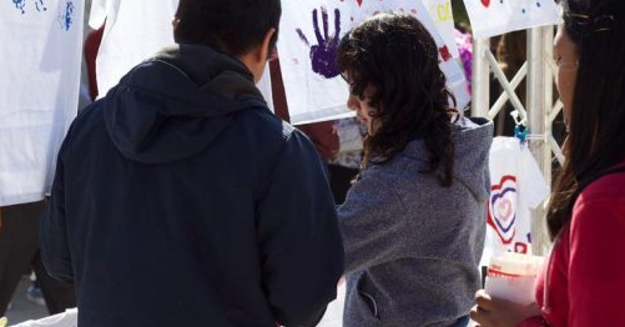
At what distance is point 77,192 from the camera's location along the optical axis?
2.19m

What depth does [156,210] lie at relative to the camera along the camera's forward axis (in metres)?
2.09

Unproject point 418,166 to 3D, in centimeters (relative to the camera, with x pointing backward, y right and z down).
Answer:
(-261, 25, 1)

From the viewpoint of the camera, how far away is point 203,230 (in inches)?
82.4

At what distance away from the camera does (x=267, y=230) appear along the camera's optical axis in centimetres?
210

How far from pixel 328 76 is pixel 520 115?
1907 mm

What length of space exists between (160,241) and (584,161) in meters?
0.79

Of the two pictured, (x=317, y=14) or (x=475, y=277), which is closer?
(x=475, y=277)

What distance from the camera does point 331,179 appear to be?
5240mm

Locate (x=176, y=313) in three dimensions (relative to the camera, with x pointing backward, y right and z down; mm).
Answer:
(-2107, -259, 287)

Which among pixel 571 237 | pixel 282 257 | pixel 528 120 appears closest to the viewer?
pixel 571 237

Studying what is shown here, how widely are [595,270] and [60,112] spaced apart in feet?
5.14

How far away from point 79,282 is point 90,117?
13.2 inches

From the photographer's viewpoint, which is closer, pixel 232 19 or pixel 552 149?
pixel 232 19

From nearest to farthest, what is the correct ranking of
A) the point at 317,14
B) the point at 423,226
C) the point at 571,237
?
the point at 571,237 → the point at 423,226 → the point at 317,14

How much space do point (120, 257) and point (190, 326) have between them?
19cm

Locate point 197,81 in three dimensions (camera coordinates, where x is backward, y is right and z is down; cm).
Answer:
(-211, -22, -16)

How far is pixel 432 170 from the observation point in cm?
260

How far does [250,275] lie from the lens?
2.12 metres

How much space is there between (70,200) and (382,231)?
0.74m

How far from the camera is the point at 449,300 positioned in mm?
2775

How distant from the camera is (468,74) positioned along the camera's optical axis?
22.3 feet

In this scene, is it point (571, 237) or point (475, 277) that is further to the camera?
point (475, 277)
